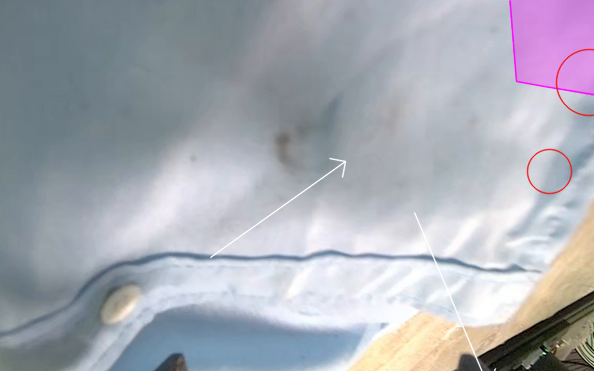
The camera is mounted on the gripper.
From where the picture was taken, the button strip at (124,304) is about 0.107 m away.
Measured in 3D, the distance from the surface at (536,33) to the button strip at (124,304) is 0.154 m.
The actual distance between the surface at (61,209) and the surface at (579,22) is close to 0.172 m.
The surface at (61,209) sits 0.095 m from the camera.
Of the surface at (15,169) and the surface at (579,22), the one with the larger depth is the surface at (579,22).
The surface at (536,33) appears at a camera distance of 0.108 m.
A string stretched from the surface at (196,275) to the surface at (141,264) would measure 0.018 m.
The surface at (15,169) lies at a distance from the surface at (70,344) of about 0.050 m.
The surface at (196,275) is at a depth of 0.119 m.
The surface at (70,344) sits 0.106 m from the camera.
